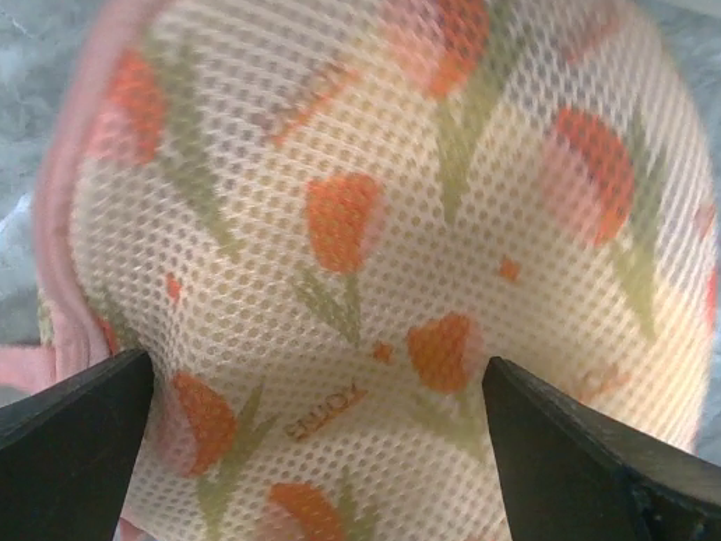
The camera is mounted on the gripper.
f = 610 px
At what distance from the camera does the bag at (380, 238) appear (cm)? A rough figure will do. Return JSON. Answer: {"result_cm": 14}
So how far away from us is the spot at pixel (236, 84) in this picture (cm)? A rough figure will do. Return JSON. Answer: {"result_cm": 13}
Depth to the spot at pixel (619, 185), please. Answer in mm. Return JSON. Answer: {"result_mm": 143}
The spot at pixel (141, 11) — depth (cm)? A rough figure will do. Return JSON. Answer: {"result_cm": 13}
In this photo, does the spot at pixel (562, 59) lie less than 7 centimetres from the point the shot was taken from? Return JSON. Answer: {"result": false}
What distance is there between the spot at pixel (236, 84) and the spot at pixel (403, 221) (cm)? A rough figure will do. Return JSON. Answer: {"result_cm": 5}
